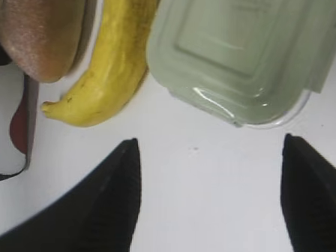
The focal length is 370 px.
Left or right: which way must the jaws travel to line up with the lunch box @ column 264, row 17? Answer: Right.
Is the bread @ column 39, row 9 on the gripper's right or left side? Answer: Left.
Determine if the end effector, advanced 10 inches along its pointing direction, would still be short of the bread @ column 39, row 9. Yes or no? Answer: No.
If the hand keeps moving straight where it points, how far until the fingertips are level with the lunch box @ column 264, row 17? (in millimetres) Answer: About 84 millimetres.
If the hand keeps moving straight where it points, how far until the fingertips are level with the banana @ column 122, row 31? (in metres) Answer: About 0.154 metres.
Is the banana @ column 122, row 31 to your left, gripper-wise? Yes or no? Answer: Yes.
